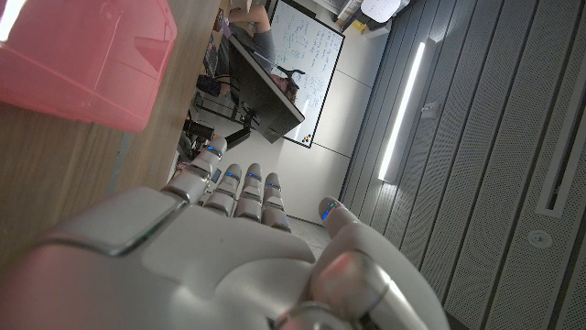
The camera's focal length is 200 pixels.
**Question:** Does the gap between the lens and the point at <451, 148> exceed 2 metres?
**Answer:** no

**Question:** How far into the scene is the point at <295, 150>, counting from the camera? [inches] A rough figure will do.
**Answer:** Looks like 95 inches.

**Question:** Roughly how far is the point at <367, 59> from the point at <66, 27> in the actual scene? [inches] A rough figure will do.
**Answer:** About 115 inches apart.

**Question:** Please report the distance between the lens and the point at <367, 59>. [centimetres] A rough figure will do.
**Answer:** About 252 centimetres from the camera.

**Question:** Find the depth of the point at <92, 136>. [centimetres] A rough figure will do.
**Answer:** The depth is 23 centimetres.

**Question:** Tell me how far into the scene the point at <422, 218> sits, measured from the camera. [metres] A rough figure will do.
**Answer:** The depth is 1.51 metres.

